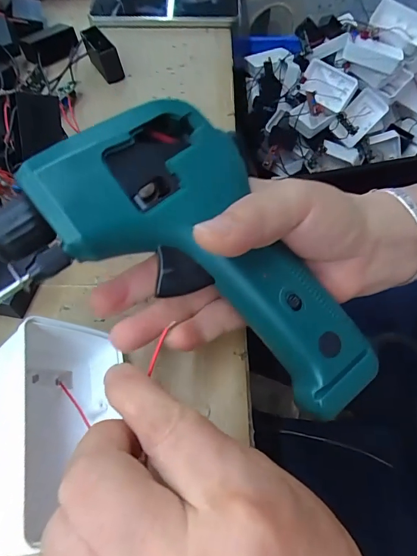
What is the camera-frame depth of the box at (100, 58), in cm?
35.6
